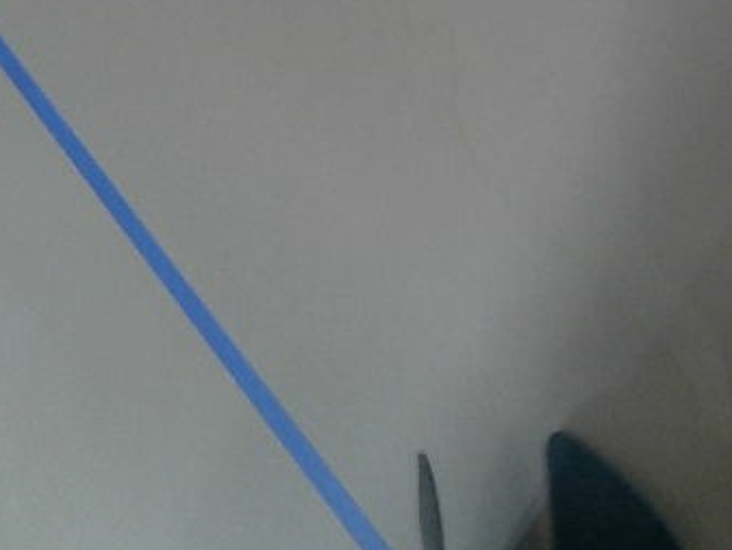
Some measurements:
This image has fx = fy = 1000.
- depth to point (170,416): 34cm.
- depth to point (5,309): 40cm.
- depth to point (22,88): 34cm.
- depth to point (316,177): 26cm.
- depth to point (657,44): 18cm.
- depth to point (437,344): 24cm.
